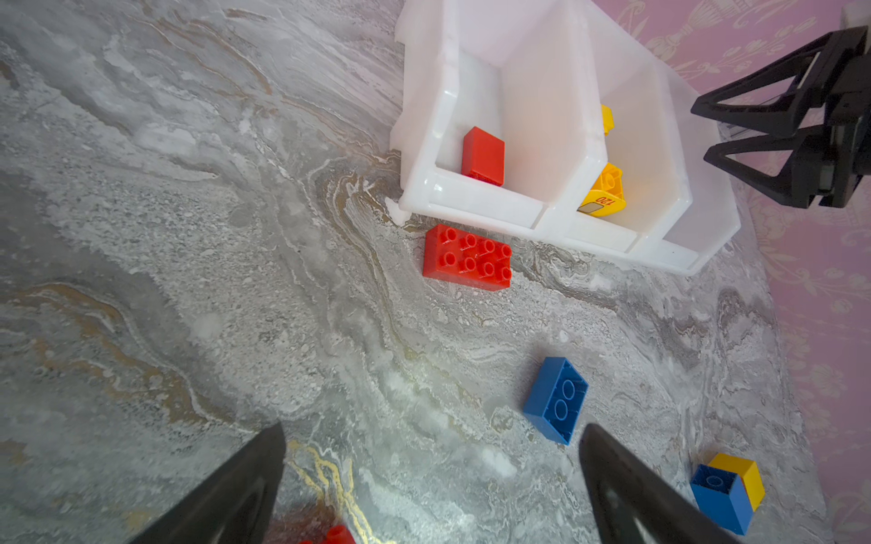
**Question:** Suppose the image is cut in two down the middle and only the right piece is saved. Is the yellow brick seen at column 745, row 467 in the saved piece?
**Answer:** yes

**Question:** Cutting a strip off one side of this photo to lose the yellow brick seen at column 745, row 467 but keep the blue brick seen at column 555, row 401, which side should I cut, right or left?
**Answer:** right

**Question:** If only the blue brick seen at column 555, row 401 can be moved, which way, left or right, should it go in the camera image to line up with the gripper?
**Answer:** left

